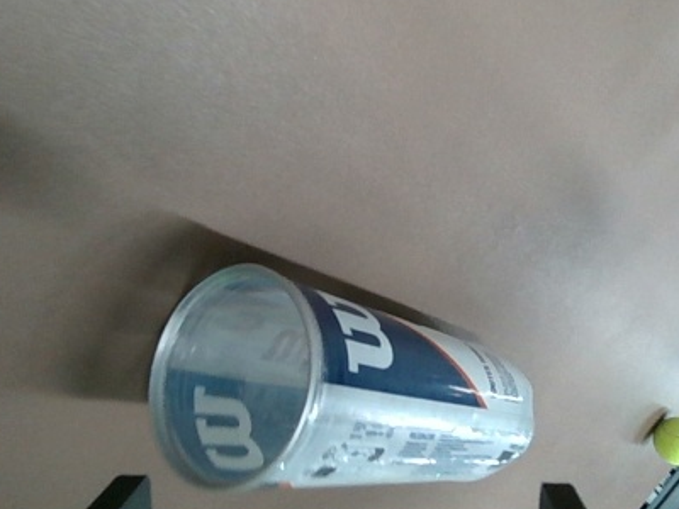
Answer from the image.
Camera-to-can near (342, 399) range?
22.3 cm

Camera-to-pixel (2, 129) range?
18.1 cm

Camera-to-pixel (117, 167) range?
20.7 cm

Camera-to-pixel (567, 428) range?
65.3 cm

